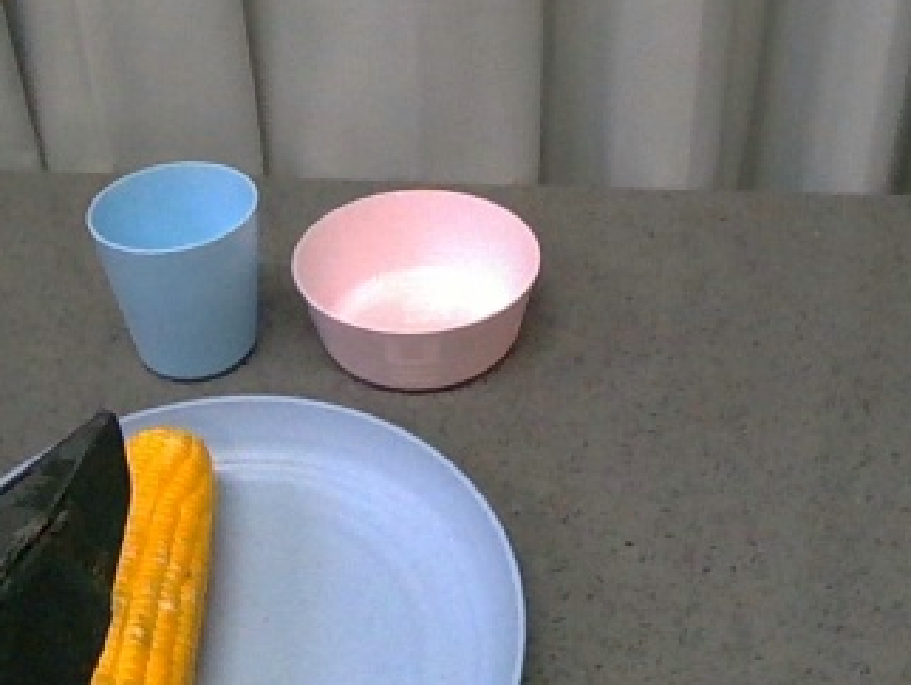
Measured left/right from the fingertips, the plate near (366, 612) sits 0.050 meters to the left.
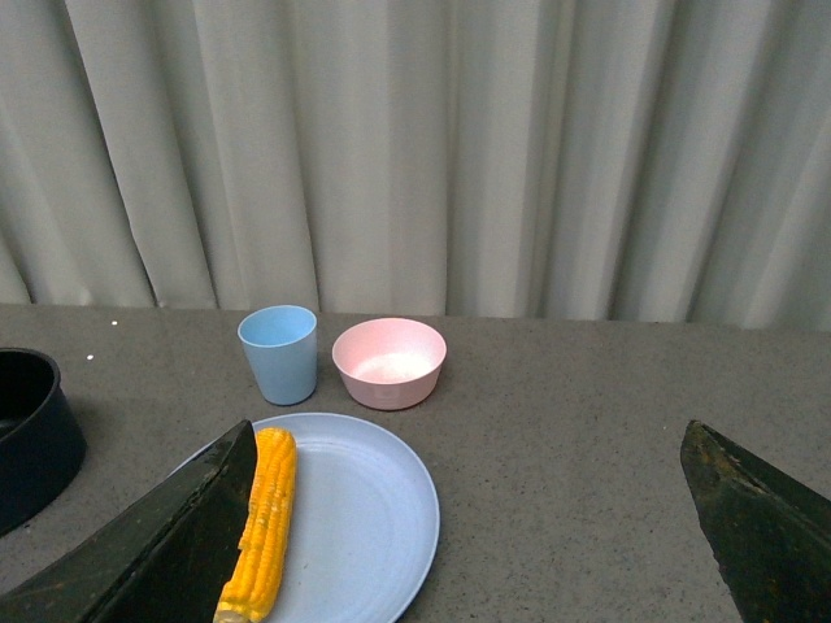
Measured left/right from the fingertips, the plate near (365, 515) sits 0.049 meters to the left.
